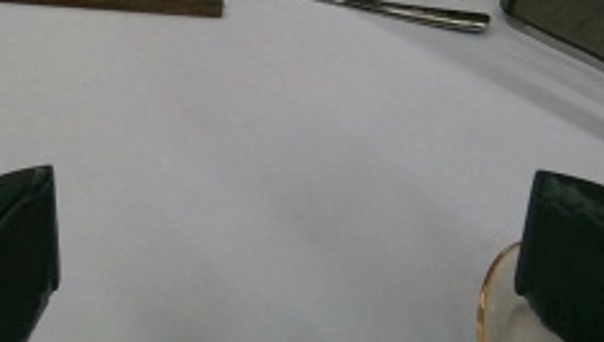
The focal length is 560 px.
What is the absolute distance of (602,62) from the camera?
210 millimetres

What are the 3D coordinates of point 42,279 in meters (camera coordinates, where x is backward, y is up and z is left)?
(-0.080, -0.016, 0.039)

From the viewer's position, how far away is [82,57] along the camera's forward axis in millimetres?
220

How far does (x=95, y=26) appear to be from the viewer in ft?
0.764

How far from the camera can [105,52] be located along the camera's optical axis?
222 mm

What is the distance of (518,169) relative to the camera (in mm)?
182

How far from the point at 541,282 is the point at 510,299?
6.8cm

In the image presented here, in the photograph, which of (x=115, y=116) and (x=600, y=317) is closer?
(x=600, y=317)

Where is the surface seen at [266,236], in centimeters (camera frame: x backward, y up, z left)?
(-16.7, -1.9, 1.1)

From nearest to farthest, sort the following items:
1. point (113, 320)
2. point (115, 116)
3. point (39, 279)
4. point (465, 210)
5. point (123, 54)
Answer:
1. point (39, 279)
2. point (113, 320)
3. point (465, 210)
4. point (115, 116)
5. point (123, 54)

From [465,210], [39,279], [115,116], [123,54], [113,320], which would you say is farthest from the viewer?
[123,54]

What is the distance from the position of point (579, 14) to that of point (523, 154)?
5.9 centimetres

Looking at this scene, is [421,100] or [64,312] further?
[421,100]

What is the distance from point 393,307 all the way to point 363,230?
0.025m

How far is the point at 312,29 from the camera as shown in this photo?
0.228m

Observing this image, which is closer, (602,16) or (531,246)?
(531,246)

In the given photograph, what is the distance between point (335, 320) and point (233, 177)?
0.188 feet

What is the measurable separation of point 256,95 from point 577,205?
13.7cm

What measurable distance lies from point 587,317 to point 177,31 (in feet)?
0.621

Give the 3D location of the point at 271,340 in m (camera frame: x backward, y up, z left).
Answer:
(-0.147, -0.044, 0.009)

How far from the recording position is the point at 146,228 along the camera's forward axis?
168 mm

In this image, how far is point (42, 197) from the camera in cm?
8.0

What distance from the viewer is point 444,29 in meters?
0.226
